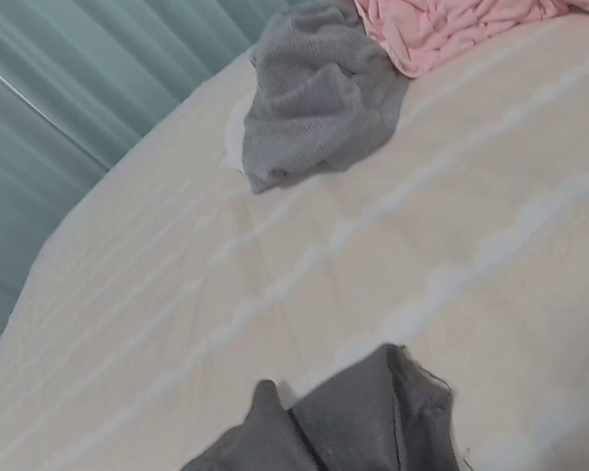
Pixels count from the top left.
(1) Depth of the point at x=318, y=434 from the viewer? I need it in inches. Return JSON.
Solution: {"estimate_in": 5.1}
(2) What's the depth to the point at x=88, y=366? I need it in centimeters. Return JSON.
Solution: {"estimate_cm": 32.7}
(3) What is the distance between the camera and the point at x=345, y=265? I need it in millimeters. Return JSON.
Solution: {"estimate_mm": 203}
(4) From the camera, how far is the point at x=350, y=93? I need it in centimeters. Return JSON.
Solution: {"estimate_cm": 26.0}
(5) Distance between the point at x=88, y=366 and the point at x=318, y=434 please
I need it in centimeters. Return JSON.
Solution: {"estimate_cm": 31.1}
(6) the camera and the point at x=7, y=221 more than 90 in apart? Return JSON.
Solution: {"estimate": false}
